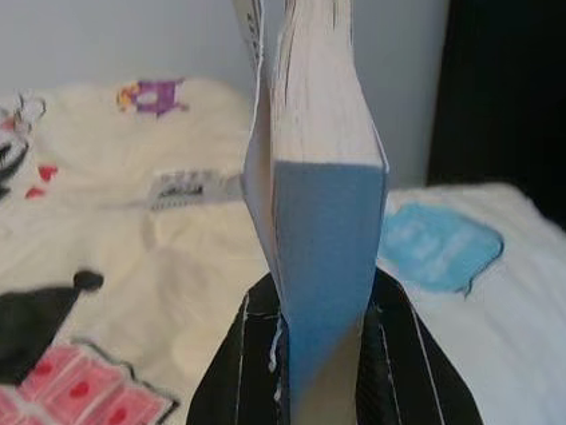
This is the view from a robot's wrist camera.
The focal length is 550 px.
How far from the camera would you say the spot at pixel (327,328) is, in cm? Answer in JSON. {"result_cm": 8.3}
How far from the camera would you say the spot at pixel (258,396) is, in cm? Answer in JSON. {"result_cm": 7.2}
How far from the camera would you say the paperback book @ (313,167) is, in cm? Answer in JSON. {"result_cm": 7.5}
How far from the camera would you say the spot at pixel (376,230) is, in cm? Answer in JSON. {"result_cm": 7.8}
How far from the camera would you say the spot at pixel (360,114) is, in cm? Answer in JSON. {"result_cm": 8.6}
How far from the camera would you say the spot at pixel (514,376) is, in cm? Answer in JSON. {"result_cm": 25.4}
